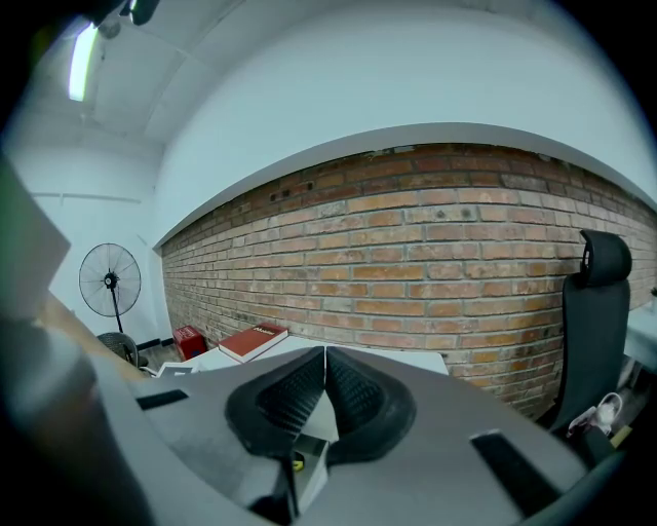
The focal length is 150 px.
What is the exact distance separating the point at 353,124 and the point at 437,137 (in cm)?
25.1

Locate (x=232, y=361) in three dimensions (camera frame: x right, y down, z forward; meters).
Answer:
(-0.331, 0.324, 0.434)

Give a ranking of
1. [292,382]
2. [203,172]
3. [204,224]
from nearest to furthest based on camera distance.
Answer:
1. [292,382]
2. [203,172]
3. [204,224]

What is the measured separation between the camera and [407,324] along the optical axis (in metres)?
0.45

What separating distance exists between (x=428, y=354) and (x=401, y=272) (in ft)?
0.94

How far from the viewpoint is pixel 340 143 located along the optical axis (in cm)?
38.8

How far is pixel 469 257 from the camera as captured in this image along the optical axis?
37.1 cm

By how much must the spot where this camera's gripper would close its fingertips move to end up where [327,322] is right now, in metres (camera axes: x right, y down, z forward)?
(0.003, 0.155, 0.457)

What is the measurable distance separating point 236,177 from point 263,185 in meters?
0.14

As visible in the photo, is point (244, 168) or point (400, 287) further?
point (244, 168)

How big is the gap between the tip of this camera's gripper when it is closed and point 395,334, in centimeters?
46.1

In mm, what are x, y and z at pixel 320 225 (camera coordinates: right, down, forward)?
(-30, -152, 558)

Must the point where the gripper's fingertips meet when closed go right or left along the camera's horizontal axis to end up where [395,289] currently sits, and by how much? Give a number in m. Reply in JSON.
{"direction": "right", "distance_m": 0.218}

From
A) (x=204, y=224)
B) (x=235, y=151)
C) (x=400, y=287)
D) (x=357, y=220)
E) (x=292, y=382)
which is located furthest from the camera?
(x=204, y=224)

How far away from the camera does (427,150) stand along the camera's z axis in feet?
1.28

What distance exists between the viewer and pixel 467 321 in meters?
0.38

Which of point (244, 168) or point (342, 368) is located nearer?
point (342, 368)

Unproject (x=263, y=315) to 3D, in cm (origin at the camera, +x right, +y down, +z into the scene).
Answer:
(-31.7, 23.7, 69.7)

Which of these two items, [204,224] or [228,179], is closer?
[228,179]

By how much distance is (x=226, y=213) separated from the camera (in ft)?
2.59

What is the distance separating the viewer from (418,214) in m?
0.43

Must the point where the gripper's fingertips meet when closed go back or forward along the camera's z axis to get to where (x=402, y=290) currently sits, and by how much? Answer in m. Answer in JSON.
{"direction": "forward", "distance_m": 0.350}

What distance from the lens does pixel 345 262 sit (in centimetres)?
52.7

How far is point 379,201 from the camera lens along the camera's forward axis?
472 millimetres

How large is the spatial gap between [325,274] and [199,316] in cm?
120.1

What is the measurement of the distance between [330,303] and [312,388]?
1.554 feet

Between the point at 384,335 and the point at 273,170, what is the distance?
0.71 meters
